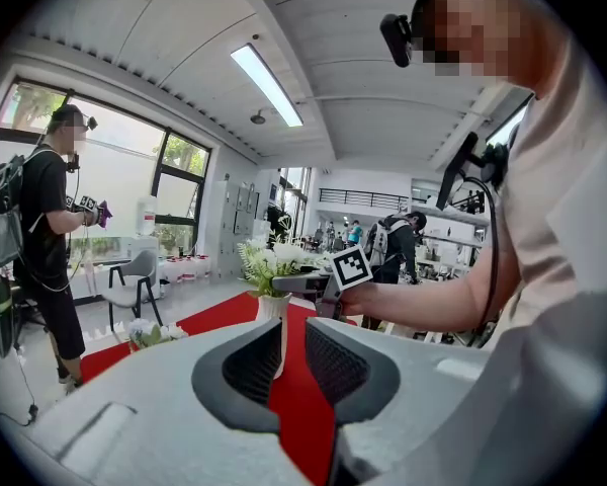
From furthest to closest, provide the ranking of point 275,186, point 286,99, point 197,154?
point 275,186, point 197,154, point 286,99

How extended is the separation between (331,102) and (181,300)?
341.1cm

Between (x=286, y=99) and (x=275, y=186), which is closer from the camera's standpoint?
(x=286, y=99)

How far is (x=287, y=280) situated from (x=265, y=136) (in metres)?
3.227

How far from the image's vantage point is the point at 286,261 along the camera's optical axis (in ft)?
0.965

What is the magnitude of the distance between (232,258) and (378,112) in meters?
3.397

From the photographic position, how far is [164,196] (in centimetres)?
199.3

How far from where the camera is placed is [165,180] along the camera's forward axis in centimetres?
192.3

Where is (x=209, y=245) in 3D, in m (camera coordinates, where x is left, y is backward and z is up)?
(1.686, -2.503, -0.047)

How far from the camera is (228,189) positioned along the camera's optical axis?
7.890ft

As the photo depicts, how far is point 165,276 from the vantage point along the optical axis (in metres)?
1.748

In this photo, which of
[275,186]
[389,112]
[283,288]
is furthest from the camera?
[275,186]

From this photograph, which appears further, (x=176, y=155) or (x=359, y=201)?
(x=359, y=201)

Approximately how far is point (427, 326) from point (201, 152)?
3697mm

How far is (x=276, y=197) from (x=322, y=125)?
2697mm

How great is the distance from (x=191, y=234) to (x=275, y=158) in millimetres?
2569

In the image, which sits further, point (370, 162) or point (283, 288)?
point (370, 162)

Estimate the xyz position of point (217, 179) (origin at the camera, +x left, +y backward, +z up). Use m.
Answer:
(1.671, -2.607, 1.234)

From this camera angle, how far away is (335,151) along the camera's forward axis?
9.024 ft

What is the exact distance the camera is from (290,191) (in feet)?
14.067

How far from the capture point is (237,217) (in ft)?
8.949

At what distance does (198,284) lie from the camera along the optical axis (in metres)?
2.290

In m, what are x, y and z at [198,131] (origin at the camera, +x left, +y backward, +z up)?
(1.779, -1.955, 1.931)
